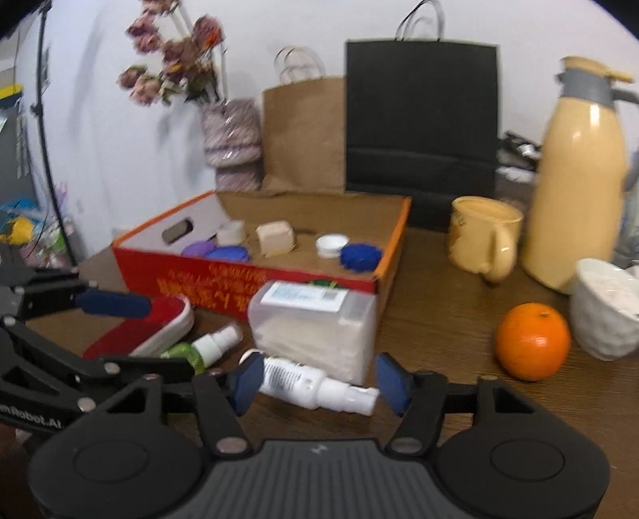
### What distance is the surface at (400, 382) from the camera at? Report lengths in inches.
approximately 3.9 in

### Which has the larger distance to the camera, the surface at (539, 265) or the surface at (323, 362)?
the surface at (539, 265)

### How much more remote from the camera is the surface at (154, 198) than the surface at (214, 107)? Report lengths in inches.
approximately 15.9 in

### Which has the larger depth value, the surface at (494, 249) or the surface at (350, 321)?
the surface at (494, 249)

